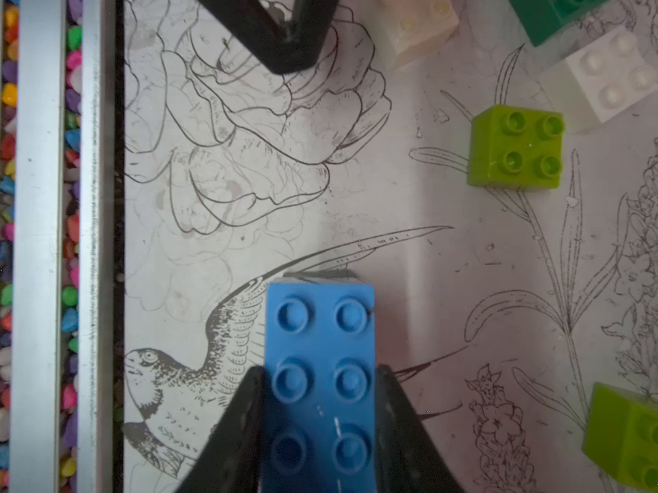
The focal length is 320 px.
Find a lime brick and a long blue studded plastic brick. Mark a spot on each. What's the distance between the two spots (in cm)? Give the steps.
Lime brick: at (516, 137), depth: about 14.0 cm
Long blue studded plastic brick: at (318, 448), depth: about 8.3 cm
Offset in the image plane: about 12.1 cm
Depth offset = 14.0 - 8.3 = 5.7 cm
Straight-line distance = sqrt(offset in the image plane^2 + depth offset^2) = sqrt(12.1^2 + 5.7^2) = 13.4 cm
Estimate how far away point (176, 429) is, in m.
0.149
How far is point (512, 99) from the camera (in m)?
0.161
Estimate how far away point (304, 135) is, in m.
0.158
